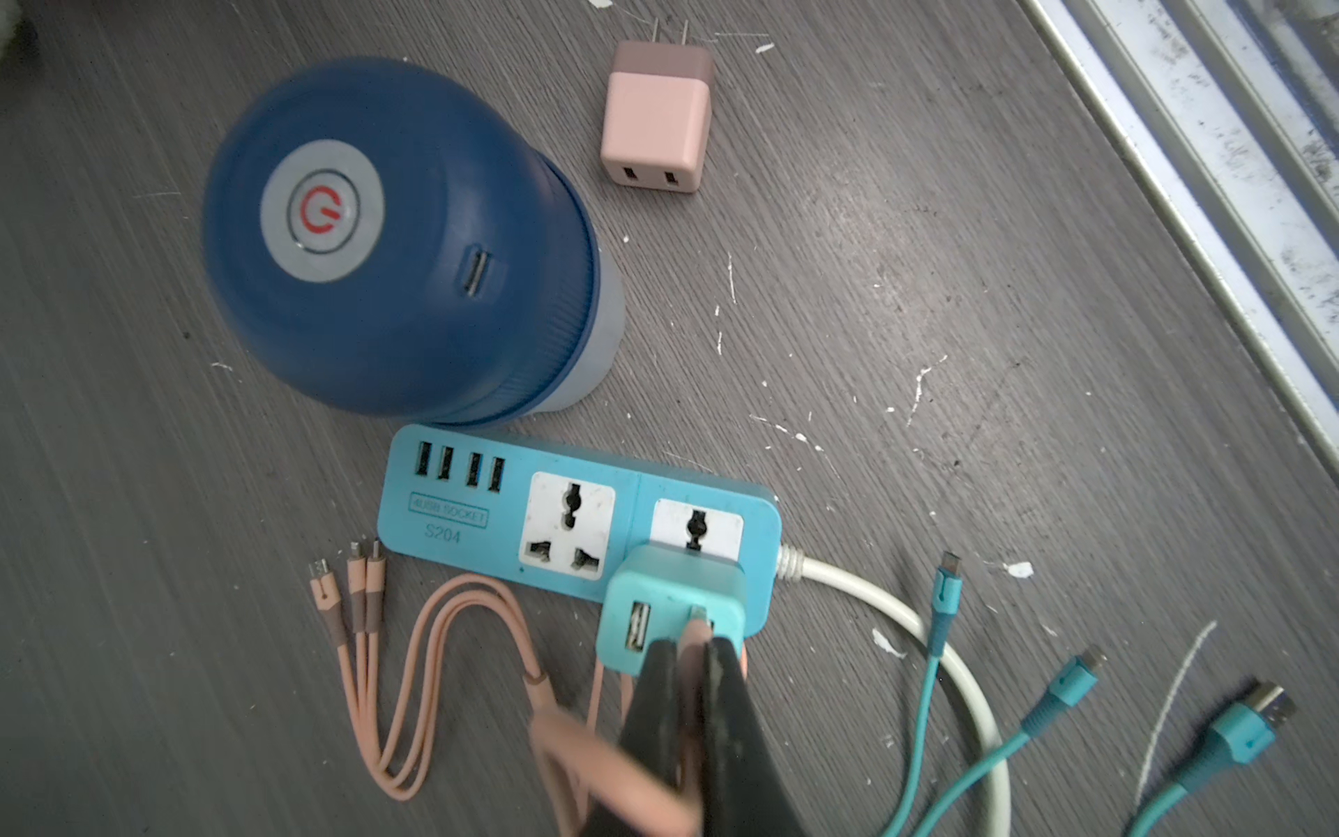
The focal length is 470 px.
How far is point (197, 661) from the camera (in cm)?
22.9
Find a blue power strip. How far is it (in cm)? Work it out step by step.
Pixel: (518, 510)
Edge pixels: (386, 477), (775, 565)
Apparent size = √((775 - 386)² + (565 - 477)²) = 399 px
Real size ≈ 15.3 cm
Depth = focal length × real size / apparent size = 470 × 15.3 / 399 = 18.0 cm
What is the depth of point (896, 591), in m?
0.191
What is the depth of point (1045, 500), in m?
0.186
